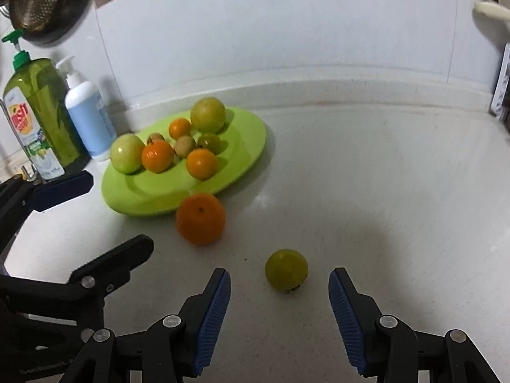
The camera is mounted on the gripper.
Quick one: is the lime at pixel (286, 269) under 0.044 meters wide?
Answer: Yep
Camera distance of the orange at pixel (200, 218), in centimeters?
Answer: 18.4 centimeters
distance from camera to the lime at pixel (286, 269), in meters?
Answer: 0.161 meters
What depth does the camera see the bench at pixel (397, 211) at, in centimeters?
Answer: 21.4 centimeters
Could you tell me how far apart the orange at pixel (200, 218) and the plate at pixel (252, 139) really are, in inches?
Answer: 5.4 inches
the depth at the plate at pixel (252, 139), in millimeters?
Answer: 284 millimeters
